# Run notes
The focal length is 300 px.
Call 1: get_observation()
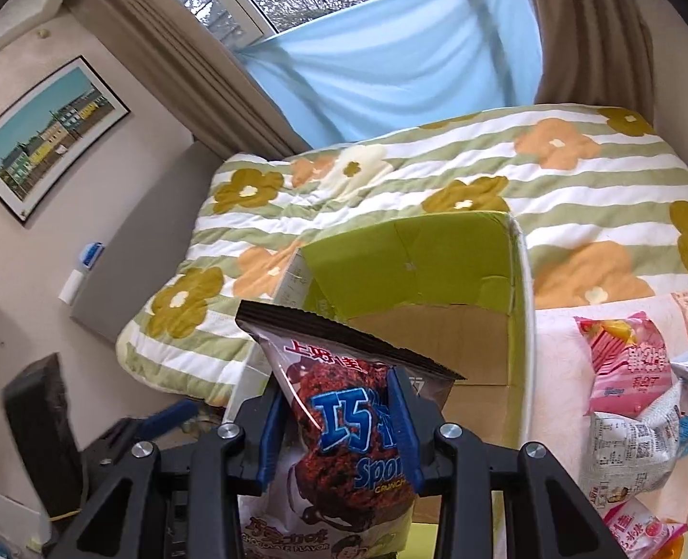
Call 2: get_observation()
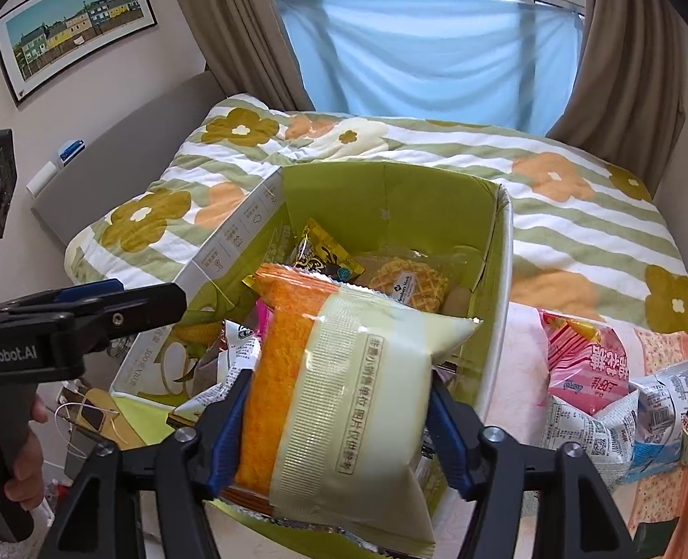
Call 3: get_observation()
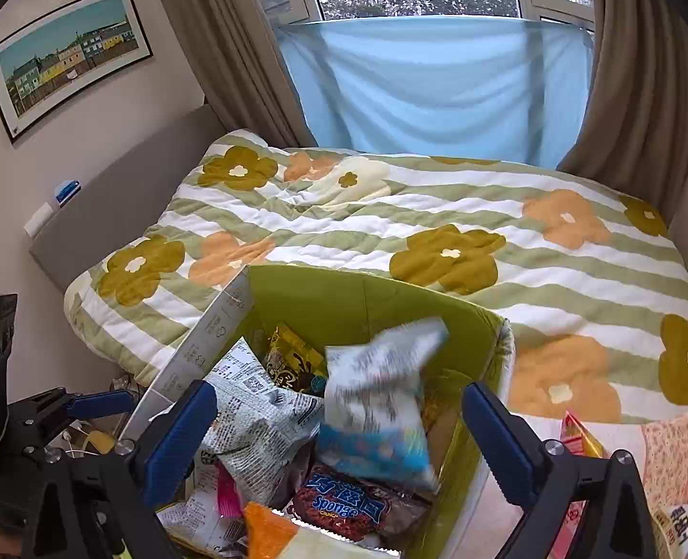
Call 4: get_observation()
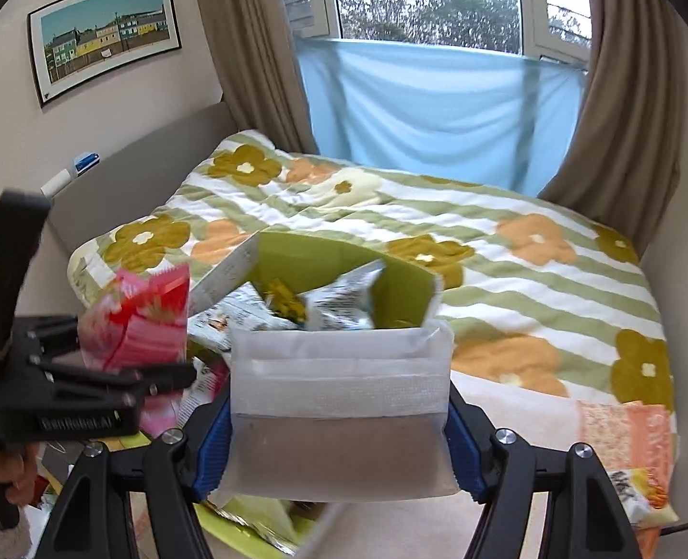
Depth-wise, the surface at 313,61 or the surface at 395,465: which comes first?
surface at 395,465

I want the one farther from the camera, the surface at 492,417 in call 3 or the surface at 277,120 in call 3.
surface at 277,120 in call 3

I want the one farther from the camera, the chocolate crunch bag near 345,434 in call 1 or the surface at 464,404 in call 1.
surface at 464,404 in call 1

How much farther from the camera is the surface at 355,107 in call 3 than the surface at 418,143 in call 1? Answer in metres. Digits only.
0.251

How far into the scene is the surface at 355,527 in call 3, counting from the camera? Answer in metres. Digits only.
0.154

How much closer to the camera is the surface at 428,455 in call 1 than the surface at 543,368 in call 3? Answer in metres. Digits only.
0.346

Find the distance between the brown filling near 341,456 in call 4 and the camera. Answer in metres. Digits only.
0.086

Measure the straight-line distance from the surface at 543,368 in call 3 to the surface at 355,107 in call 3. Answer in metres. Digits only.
1.213

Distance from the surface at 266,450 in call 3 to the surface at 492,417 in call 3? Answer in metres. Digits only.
0.156

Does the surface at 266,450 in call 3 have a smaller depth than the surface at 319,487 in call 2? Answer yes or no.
no

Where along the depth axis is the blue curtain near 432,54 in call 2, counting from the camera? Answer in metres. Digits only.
0.939

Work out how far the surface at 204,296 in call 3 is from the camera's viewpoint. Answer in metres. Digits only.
0.686

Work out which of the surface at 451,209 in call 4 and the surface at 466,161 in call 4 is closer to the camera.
surface at 451,209 in call 4

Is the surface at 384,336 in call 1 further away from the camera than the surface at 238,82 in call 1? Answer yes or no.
no

